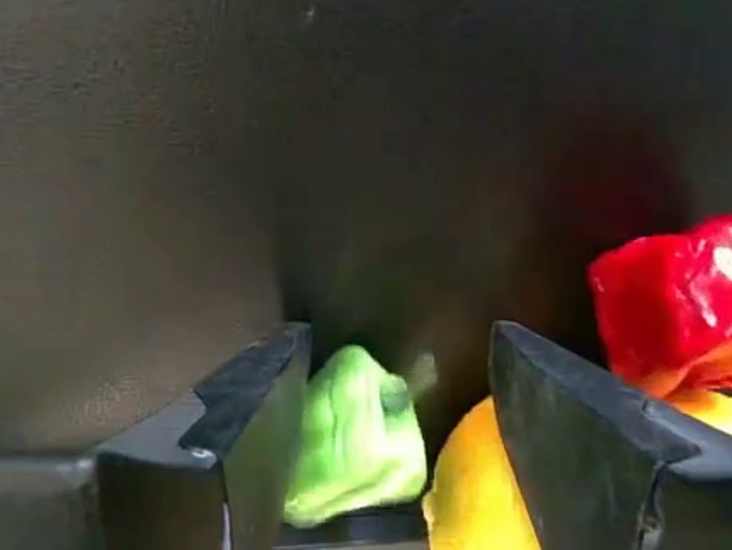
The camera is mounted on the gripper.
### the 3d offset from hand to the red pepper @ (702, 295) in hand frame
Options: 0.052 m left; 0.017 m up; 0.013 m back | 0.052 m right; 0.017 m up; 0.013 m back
0.052 m right; 0.017 m up; 0.013 m back

